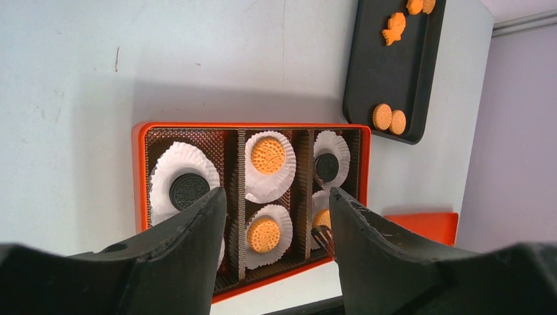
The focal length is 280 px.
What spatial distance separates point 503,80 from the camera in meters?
0.774

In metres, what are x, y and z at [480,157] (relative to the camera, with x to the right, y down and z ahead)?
(0.572, -0.002, 0.797)

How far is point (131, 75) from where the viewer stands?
291mm

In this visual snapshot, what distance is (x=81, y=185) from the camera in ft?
0.910

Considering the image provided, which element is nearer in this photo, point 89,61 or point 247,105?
point 89,61

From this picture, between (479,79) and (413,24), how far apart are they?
1.112 ft

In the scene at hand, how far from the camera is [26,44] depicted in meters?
0.244

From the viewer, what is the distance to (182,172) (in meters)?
0.323

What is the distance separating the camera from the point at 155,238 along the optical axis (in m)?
0.080

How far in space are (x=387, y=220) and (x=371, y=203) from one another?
477 mm

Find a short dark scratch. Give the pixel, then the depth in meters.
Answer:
[117, 59], 0.283 meters

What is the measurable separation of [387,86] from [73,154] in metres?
0.497

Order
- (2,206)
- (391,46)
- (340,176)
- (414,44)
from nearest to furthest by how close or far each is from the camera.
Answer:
(2,206), (340,176), (391,46), (414,44)

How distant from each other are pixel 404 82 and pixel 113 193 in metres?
0.534

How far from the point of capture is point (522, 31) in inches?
29.57

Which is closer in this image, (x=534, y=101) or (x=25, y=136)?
(x=25, y=136)

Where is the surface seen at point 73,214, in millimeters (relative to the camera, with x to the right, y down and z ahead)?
(-204, 56, 277)

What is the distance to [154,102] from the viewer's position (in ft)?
1.007
